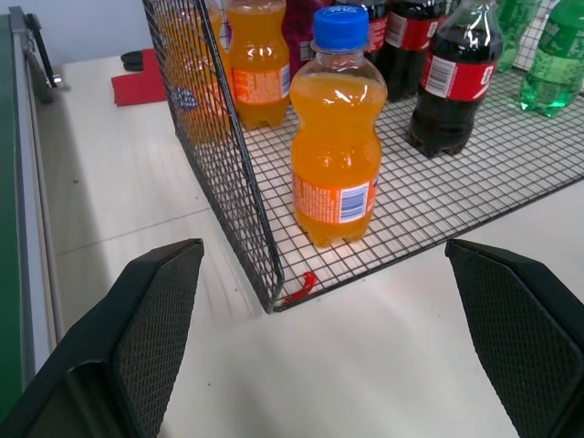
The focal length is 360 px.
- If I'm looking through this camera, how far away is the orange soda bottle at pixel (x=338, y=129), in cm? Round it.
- 22 cm
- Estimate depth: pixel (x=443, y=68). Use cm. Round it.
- 31 cm
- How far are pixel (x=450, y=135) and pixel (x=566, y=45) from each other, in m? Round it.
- 0.17 m
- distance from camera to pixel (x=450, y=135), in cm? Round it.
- 34 cm
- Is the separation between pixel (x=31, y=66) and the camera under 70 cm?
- yes
